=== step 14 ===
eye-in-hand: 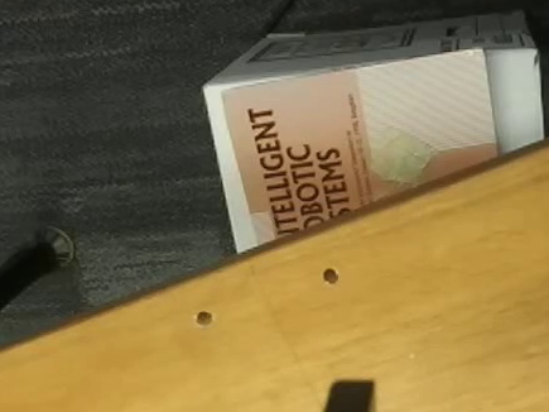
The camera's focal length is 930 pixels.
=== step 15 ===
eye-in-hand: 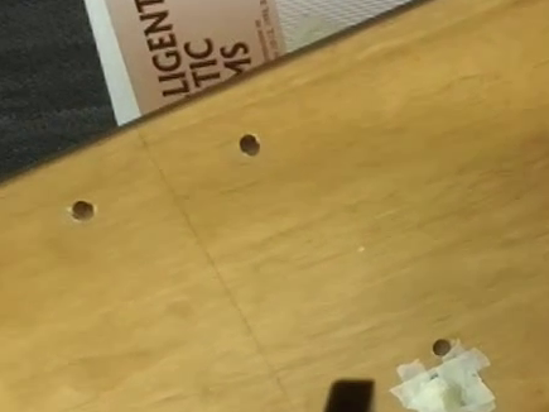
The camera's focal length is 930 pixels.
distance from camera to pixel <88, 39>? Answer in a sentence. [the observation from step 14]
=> It's roughly 1.29 m from the lens.
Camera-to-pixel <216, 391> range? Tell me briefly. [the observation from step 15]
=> 0.46 m from the camera.
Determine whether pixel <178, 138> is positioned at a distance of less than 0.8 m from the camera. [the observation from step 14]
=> no
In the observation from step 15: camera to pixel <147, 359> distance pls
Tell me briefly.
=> About 0.45 m.
